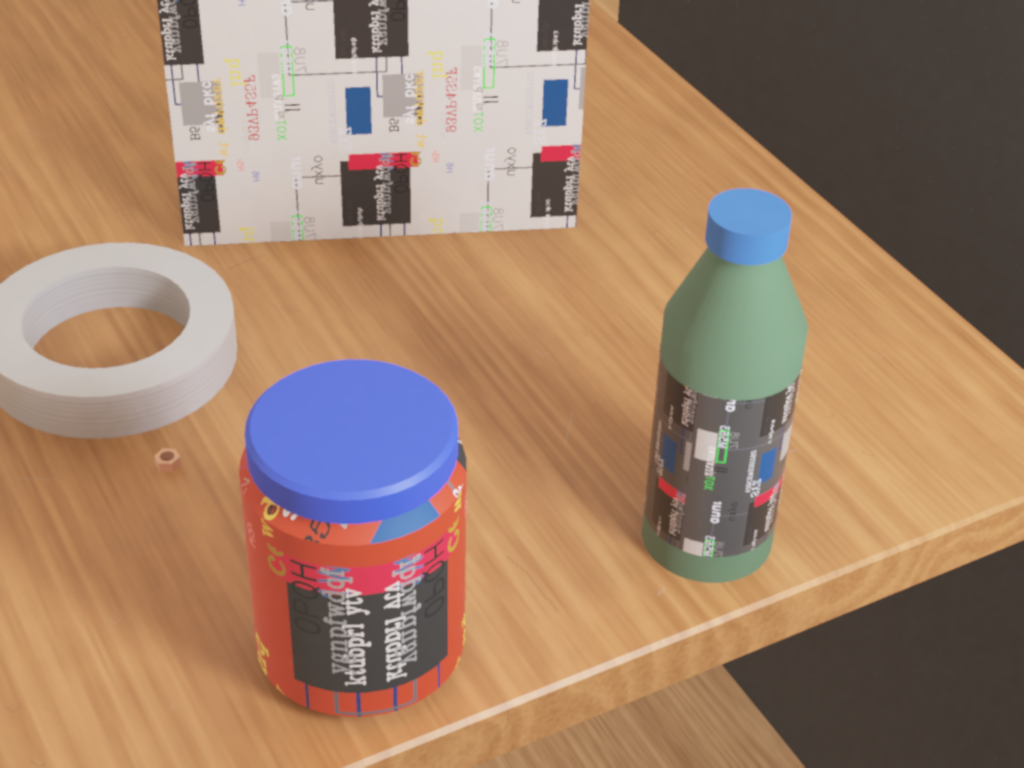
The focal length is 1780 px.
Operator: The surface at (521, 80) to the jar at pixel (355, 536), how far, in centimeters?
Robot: 32.7
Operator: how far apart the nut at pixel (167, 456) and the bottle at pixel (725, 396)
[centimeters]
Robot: 25.5
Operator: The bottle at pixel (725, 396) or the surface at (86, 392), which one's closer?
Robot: bottle at pixel (725, 396)
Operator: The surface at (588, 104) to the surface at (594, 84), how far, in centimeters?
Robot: 2.3
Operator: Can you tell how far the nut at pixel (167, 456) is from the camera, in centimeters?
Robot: 77.1
